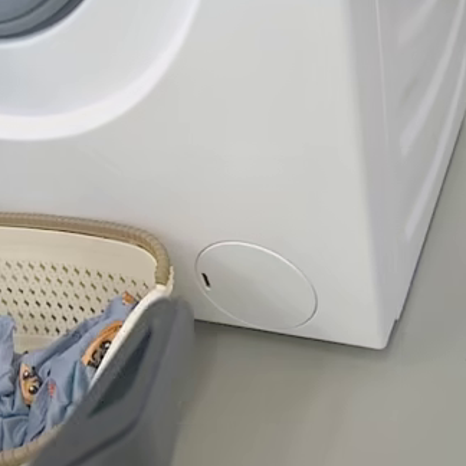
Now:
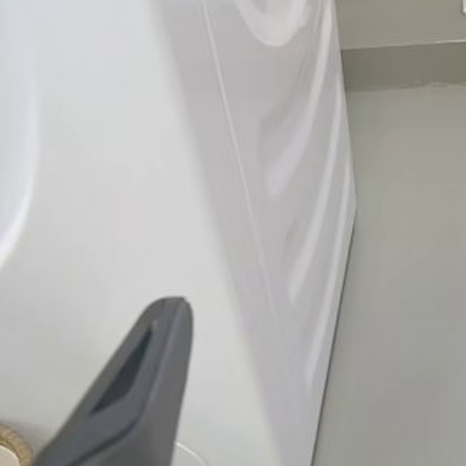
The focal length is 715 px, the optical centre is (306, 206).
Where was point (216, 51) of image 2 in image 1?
out of view
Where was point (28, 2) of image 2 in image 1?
out of view
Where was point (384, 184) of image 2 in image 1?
out of view
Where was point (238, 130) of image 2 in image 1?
out of view
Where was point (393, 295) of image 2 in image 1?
out of view
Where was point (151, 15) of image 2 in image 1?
out of view
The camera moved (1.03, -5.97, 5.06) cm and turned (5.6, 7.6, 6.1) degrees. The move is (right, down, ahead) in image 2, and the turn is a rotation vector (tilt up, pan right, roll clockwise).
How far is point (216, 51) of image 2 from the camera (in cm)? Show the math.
Match in image 1: out of view, so can't triangulate
Depth ≈ 36.0 cm
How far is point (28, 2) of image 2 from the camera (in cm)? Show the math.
Match in image 1: out of view, so can't triangulate
Depth ≈ 30.4 cm
